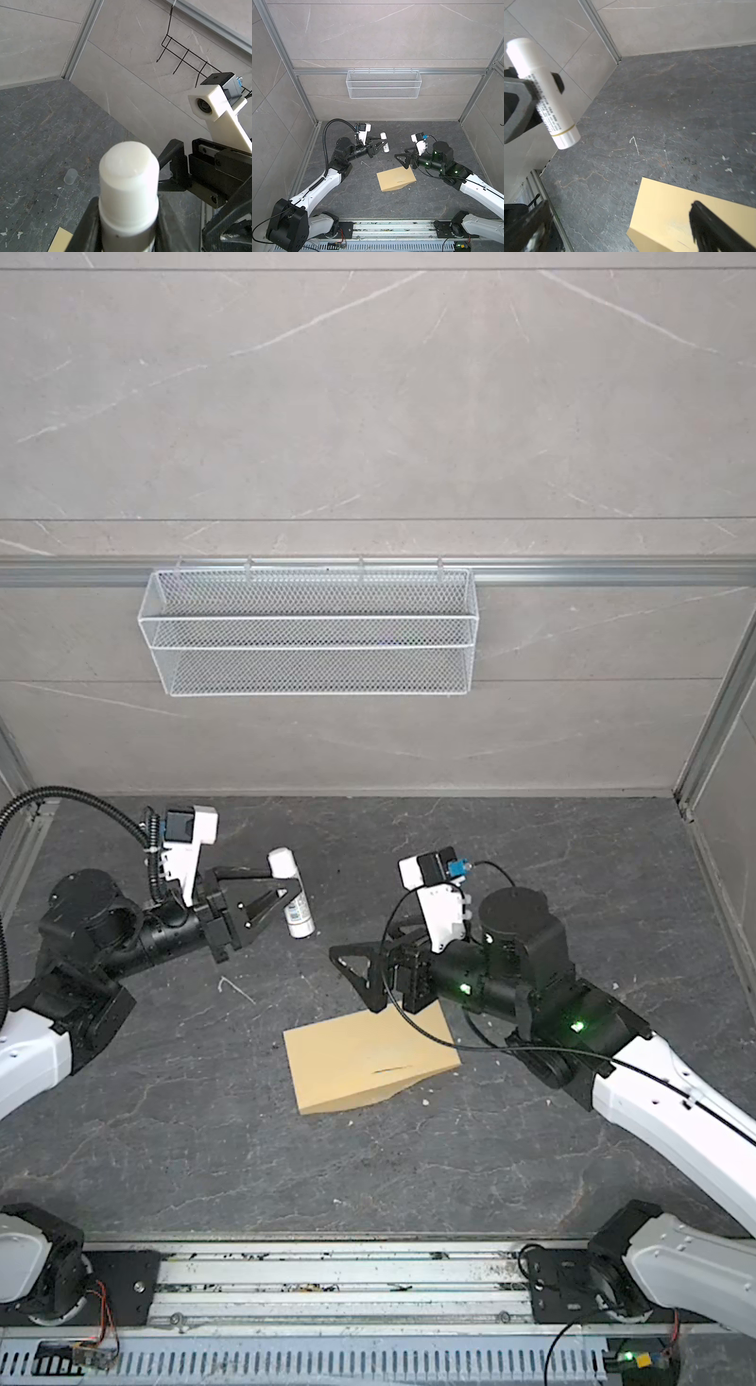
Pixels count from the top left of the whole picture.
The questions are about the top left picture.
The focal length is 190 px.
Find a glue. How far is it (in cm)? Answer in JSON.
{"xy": [129, 189], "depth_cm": 6.5}
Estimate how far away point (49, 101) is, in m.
0.657
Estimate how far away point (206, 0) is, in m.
0.635
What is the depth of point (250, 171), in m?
0.179
